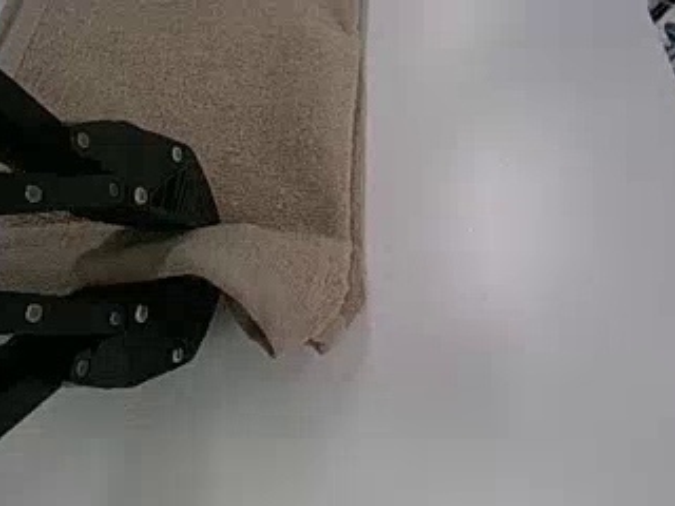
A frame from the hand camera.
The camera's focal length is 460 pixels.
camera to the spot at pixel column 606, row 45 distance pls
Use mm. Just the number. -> 422
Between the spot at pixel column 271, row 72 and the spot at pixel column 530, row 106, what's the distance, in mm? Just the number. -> 200
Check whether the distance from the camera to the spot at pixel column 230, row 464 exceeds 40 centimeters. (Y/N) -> N
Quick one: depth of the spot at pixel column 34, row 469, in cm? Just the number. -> 15.9
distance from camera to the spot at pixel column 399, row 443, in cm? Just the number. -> 19.7
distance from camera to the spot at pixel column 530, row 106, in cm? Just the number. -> 33.7
